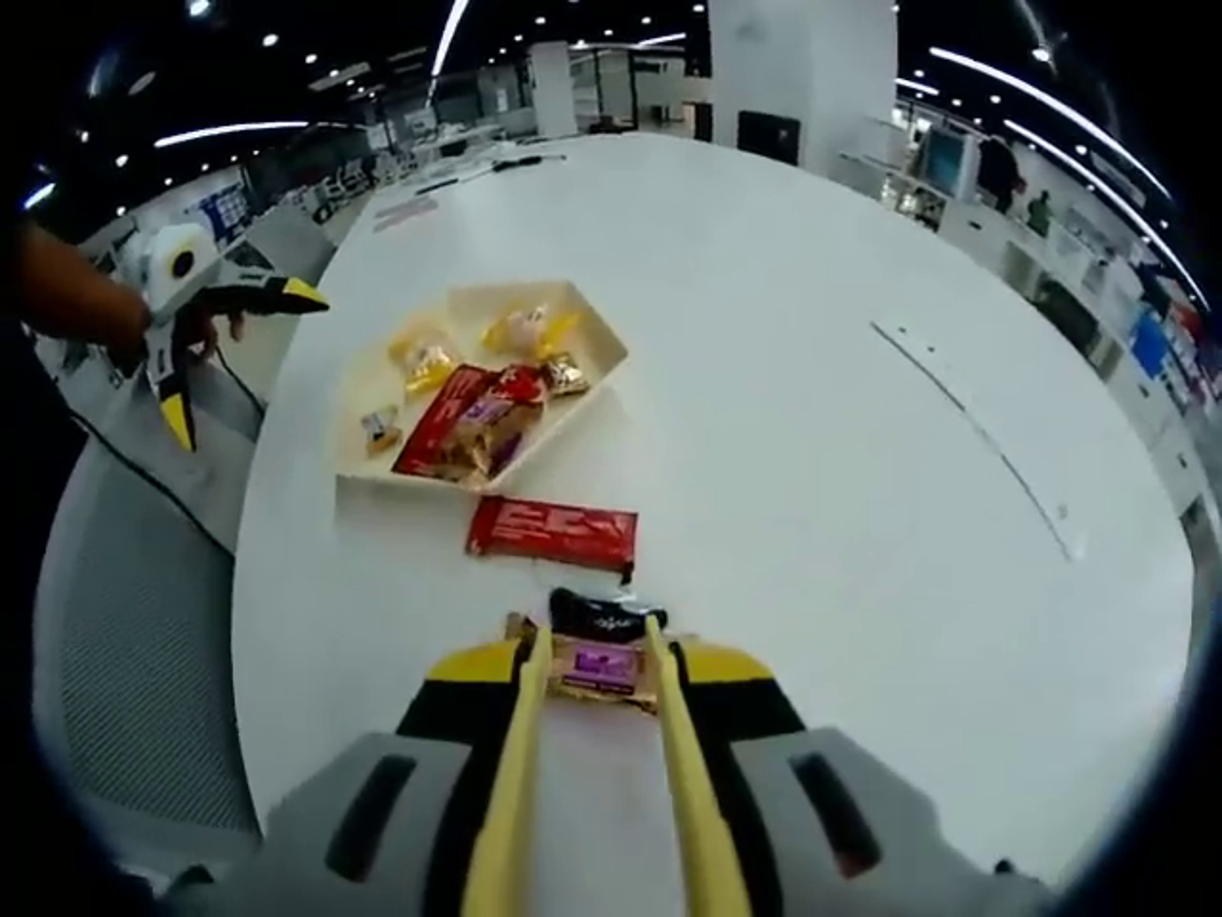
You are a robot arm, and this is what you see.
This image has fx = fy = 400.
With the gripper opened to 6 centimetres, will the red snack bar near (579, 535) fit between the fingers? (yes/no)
Yes

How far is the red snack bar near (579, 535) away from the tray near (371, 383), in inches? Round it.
9 inches

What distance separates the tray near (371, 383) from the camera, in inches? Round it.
11 inches

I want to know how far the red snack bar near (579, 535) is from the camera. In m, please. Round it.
0.18 metres

